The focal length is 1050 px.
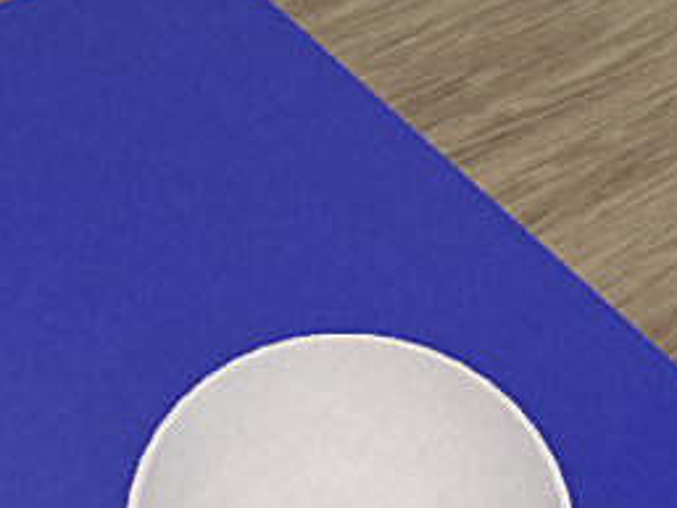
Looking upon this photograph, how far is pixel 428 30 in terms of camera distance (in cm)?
178.8

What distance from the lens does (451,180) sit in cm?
50.2

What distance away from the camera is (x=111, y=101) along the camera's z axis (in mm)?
531

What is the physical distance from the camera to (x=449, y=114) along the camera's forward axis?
1640mm

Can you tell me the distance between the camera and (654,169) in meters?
1.572

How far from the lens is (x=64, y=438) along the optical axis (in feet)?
1.313

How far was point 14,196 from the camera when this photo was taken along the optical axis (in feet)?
1.588

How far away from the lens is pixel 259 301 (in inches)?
17.64
